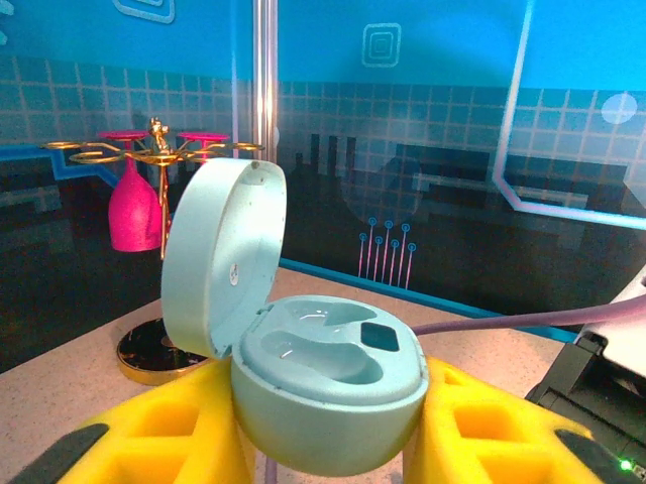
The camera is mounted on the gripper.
Comparing the spot at pixel <37, 108> and the spot at pixel <216, 217>, the smaller distance from the camera belongs to the spot at pixel <216, 217>.
The spot at pixel <329, 406> appears at a camera distance of 6.3 cm.
Between the pale blue-green charging case near <328, 388> and the spot at pixel <244, 89>, the greater distance from the camera belongs to the spot at pixel <244, 89>.
Of the spot at pixel <21, 158> and the spot at pixel <297, 326>, nearest the camera position is the spot at pixel <297, 326>.
The depth at the spot at pixel <163, 100> is 66.5 cm.
A string stretched from the pale blue-green charging case near <328, 388> to the spot at pixel <297, 326> would measure 2.3 cm.
As the crow flies, the spot at pixel <216, 217> to the spot at pixel <163, 100> is 69.5 cm.
